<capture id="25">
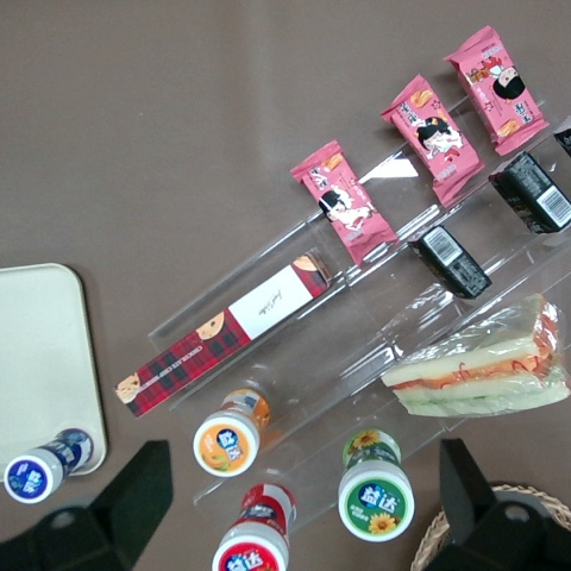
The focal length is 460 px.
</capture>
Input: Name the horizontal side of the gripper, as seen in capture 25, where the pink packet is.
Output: Right.
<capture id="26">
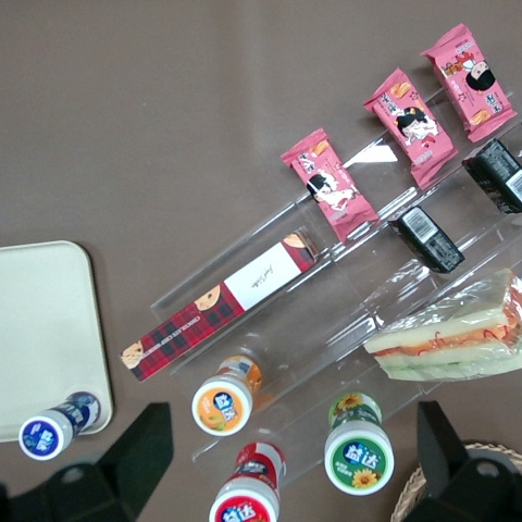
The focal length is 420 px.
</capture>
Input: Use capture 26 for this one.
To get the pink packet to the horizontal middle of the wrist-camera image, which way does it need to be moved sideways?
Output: Left.
